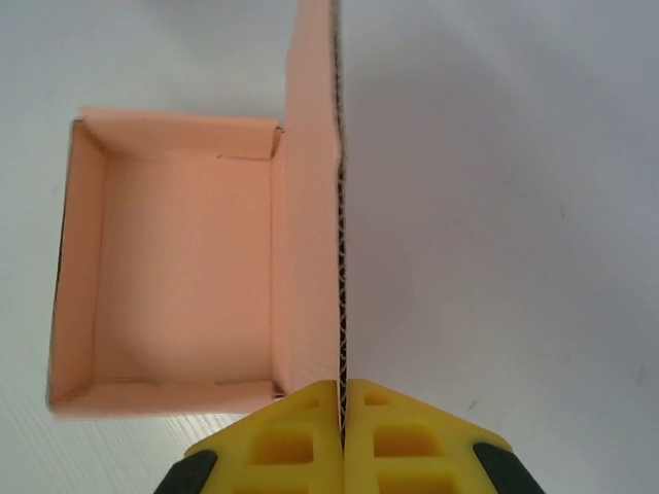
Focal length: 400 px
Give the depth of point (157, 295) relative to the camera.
Point (157, 295) sits about 24.2 centimetres away.
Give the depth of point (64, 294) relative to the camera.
Point (64, 294) sits about 21.8 centimetres away.
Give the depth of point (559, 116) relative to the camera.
Point (559, 116) sits about 25.1 centimetres away.
